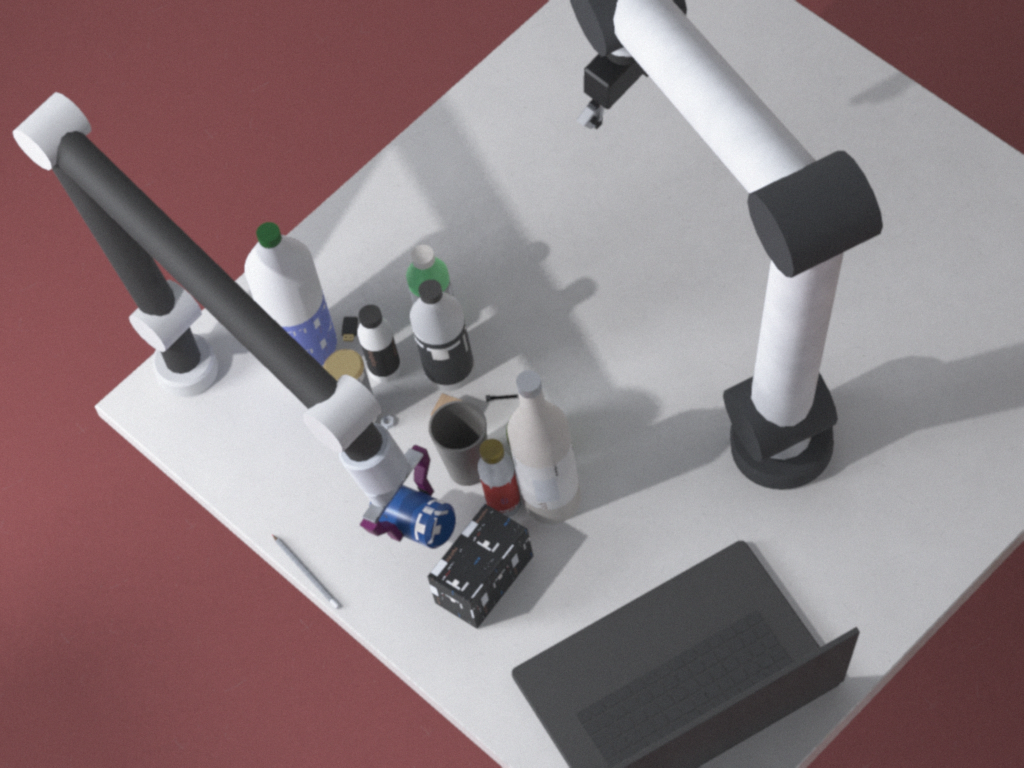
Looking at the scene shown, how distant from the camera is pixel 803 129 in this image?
13.123 ft

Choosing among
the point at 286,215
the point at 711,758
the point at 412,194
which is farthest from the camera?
the point at 286,215

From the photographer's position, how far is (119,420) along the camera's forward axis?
12.732 feet

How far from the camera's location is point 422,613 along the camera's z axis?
3687 mm

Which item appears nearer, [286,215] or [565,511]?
[565,511]

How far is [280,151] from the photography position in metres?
4.825

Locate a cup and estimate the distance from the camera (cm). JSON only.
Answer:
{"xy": [459, 439], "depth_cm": 377.1}

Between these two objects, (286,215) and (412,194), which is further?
(286,215)

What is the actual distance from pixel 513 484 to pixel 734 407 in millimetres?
298

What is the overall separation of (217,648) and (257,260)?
0.908 metres

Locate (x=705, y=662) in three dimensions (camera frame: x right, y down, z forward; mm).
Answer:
(240, 346, 3596)

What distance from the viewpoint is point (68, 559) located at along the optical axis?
4475 mm

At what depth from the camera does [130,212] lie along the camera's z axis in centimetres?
349.8

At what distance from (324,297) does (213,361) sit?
7.88 inches

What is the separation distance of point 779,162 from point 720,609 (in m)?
0.725

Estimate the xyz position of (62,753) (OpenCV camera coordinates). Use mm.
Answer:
(-669, 550, 4310)

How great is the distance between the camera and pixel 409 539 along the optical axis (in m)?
3.652

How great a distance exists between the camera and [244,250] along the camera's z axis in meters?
4.732
